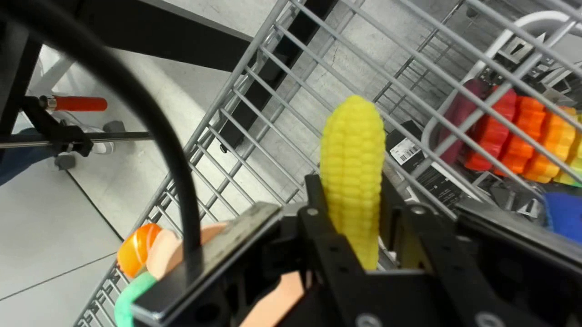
Measured from the camera, the surface at (38, 304) is one hundred eight centimetres away.
Looking at the surface at (62, 235) and the surface at (448, 232), what sits nearer the lens is the surface at (448, 232).
The surface at (448, 232) and the surface at (235, 280) are seven centimetres apart.
The surface at (178, 110) is at a depth of one hundred nineteen centimetres.
